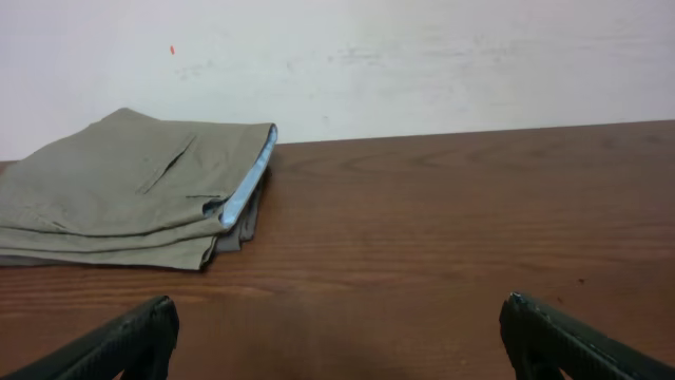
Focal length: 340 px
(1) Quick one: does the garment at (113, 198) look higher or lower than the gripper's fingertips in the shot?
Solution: The garment at (113, 198) is higher in the shot.
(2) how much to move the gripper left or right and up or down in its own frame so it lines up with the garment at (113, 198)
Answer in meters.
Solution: You'd move 0.273 meters to the left and 0.116 meters down.
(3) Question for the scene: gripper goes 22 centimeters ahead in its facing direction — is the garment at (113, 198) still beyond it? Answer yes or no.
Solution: yes
